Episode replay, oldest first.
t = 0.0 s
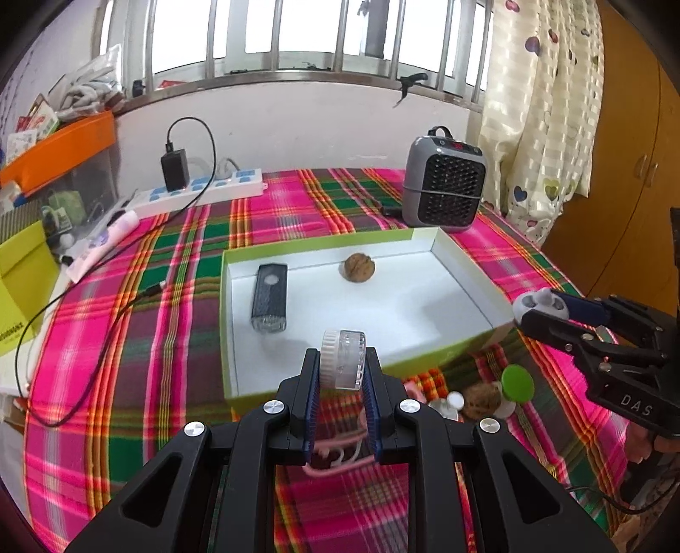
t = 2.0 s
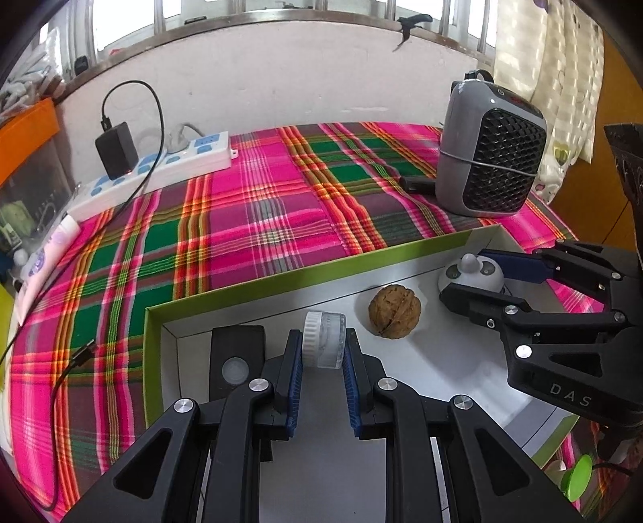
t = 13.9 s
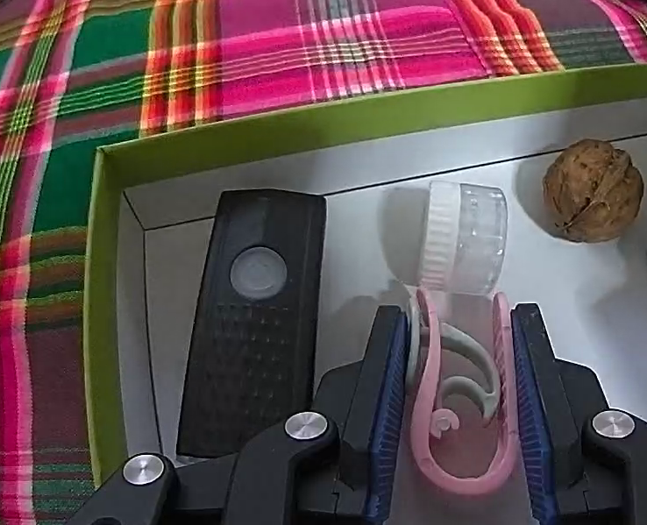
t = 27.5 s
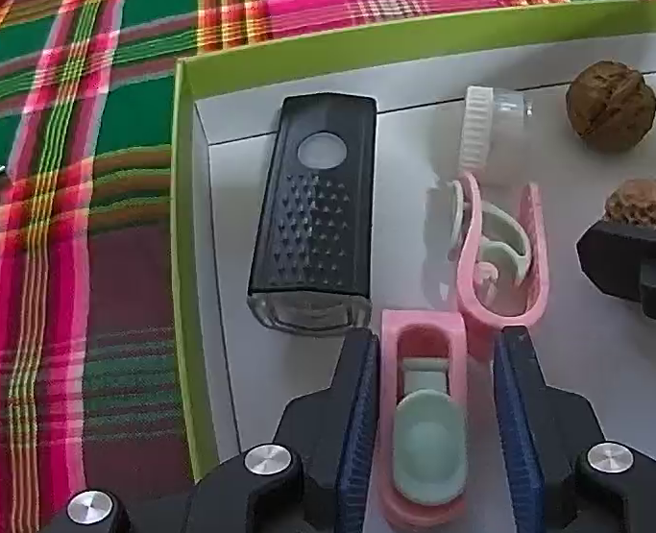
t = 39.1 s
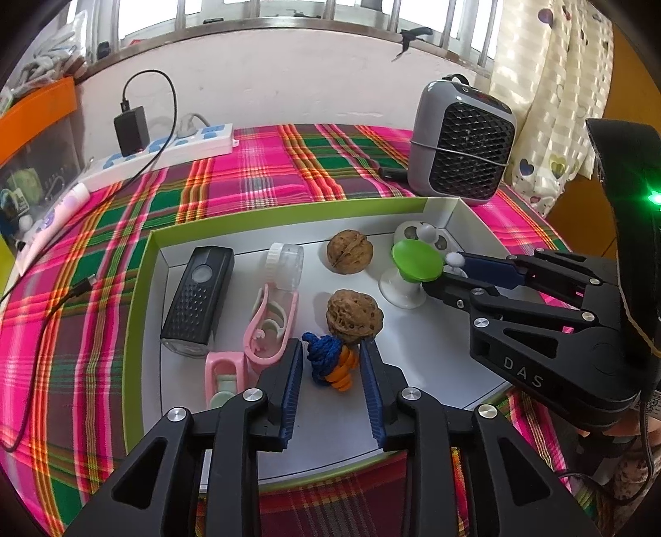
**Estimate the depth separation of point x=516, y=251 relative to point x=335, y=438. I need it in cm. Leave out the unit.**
11.3

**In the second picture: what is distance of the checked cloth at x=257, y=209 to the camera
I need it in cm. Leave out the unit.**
20.6

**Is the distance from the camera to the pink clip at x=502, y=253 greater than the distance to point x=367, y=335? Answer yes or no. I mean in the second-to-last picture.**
Yes

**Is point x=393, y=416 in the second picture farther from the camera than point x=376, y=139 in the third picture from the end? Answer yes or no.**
No

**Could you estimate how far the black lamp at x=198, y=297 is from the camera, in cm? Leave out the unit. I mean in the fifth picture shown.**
11.9

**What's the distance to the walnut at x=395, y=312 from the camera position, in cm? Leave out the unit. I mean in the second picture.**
12.2

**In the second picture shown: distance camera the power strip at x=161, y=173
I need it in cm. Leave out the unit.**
22.8

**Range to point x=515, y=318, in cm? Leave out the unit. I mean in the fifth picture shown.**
9.3

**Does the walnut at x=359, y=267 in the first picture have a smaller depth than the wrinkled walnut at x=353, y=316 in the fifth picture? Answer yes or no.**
No

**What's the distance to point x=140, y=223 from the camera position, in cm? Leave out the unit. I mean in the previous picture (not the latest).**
17.2

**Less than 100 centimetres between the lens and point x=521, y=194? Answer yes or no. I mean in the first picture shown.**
Yes

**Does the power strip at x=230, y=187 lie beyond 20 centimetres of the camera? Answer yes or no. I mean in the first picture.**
Yes

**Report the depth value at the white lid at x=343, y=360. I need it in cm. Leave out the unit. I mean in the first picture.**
10.3

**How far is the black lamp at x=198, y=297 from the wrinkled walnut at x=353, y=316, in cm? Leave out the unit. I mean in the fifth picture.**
8.0

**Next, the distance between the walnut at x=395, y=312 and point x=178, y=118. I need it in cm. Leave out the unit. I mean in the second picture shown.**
45.0

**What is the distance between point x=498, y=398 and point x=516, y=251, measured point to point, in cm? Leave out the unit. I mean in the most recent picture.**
17.3

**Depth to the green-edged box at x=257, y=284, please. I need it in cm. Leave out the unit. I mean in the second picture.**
11.8

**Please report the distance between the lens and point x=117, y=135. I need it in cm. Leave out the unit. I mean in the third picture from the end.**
17.5

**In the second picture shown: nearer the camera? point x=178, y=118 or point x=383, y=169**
point x=383, y=169

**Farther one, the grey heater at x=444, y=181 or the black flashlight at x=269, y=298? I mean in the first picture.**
grey heater

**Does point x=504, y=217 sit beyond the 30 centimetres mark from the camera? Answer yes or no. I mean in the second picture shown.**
No

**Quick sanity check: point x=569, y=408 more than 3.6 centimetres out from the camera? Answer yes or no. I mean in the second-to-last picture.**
Yes

